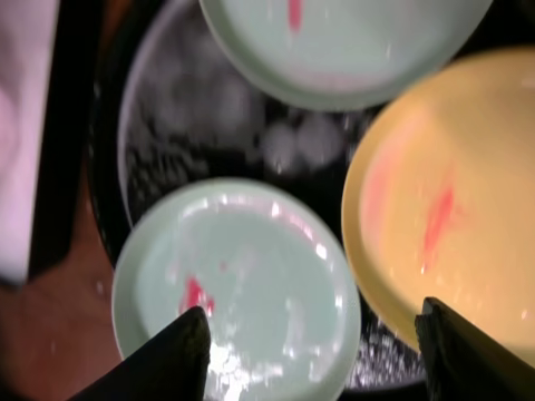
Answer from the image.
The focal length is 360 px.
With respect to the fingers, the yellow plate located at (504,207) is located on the right.
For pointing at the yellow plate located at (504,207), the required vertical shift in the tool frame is down.
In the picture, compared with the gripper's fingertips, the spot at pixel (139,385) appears lower.
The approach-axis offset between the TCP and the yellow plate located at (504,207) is 12.6 cm.
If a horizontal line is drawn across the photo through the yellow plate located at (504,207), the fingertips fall below it.
